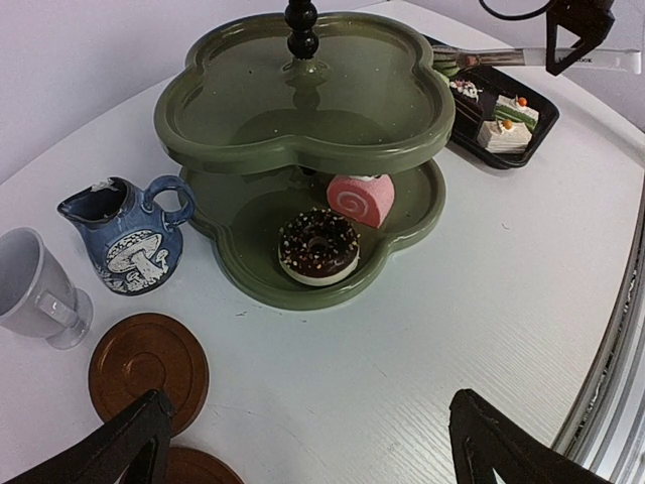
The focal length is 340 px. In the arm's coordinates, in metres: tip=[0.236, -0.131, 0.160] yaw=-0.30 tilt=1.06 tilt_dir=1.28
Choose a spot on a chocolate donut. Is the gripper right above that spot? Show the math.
Chocolate donut: pixel (318, 241)
Going straight down, the gripper lands at: (314, 435)
Gap right in the image ~ 0.003 m
Gap up in the image ~ 0.149 m
Image right, in the arm's axes = (cos(yaw), sin(yaw)) = (cos(-0.30), sin(-0.30)) = (0.955, -0.296)
Image up, in the arm's axes = (-sin(yaw), cos(yaw)) = (0.296, 0.955)
Move = gap right * image right + gap up * image up = 0.003 * (0.955, -0.296) + 0.149 * (0.296, 0.955) = (0.047, 0.141) m
New position = tip + move = (0.236, -0.131) + (0.047, 0.141) = (0.283, 0.010) m
Length of the move = sqrt(0.047**2 + 0.141**2) = 0.149 m
Lined up (within 0.02 m)? 0.149 >= 0.02, so no
